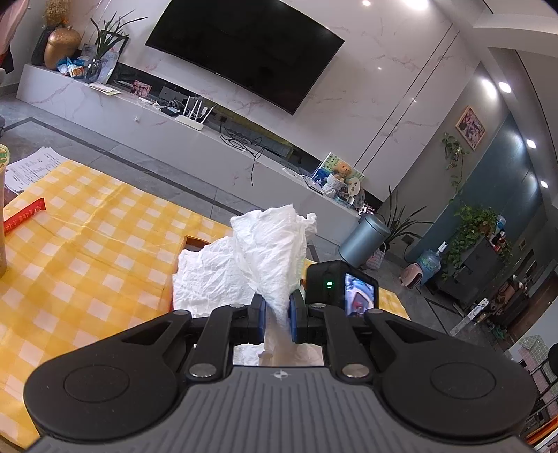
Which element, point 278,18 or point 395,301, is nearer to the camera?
point 395,301

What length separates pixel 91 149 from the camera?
1.19 meters

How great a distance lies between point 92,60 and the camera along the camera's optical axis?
1188 mm

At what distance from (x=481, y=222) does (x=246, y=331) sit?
10.228 ft

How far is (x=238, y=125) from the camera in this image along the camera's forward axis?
1.74m

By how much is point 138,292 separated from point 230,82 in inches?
65.15

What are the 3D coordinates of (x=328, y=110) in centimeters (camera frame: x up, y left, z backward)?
(88.4, -35.0, -174.4)

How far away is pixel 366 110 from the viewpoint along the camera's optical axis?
1759mm

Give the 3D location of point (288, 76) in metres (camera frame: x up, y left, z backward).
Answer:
(1.020, -0.055, -1.502)

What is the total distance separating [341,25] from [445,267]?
8.720 ft

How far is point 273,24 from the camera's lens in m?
1.28

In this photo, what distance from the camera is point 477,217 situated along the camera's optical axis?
227.2 cm

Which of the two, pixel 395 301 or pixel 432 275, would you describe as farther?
pixel 432 275

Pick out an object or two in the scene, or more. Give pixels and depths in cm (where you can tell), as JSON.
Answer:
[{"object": "TV cabinet", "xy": [195, 139], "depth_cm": 152.1}, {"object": "crumpled white cloth", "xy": [258, 258]}, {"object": "red strip", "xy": [24, 214]}, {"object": "yellow checked tablecloth", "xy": [87, 244], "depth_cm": 34.6}]

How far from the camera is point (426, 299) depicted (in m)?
2.35

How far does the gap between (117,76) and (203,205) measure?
1250 millimetres

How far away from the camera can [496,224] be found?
2.29m

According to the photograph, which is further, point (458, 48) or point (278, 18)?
point (458, 48)
